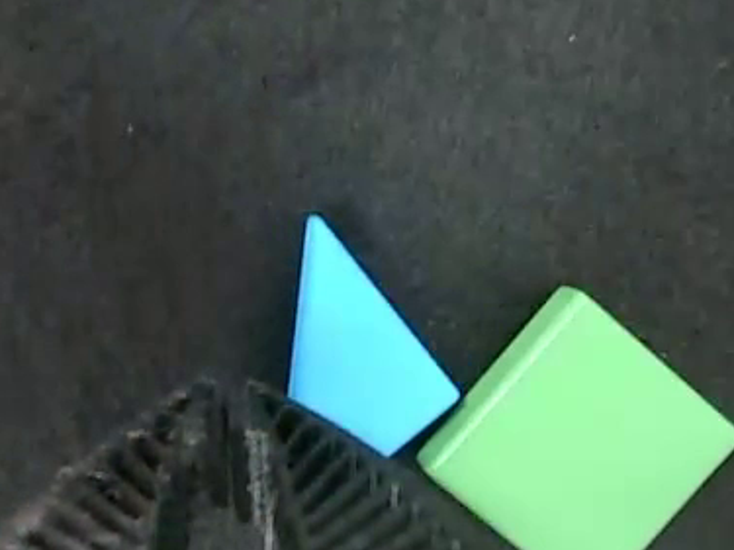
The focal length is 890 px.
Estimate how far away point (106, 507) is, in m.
0.102
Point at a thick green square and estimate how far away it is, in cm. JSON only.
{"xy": [584, 439], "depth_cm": 13.5}
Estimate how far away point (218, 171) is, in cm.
13.3
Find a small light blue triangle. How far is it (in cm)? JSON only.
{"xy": [353, 343], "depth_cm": 13.0}
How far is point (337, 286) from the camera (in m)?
0.129
